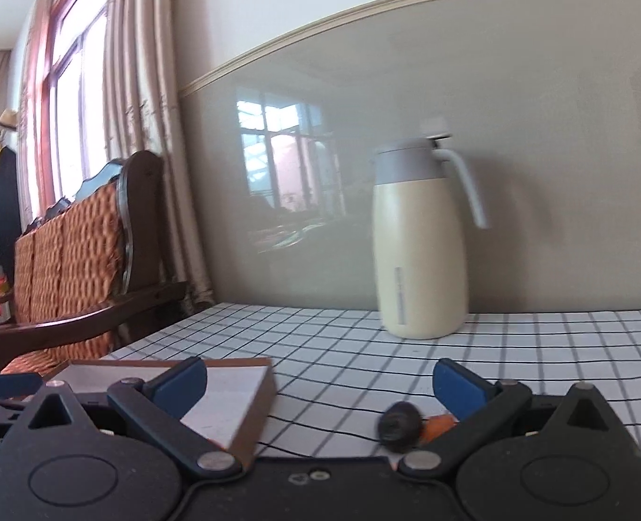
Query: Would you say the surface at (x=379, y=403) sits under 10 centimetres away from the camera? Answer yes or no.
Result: No.
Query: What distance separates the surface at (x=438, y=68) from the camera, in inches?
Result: ~20 inches.
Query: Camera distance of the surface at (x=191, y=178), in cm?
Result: ~84 centimetres.
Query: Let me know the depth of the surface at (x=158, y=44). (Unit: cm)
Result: ~73 centimetres.
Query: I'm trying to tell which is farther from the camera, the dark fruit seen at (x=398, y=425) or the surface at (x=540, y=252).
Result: The surface at (x=540, y=252).
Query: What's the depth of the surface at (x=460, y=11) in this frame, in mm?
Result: ~455 millimetres.
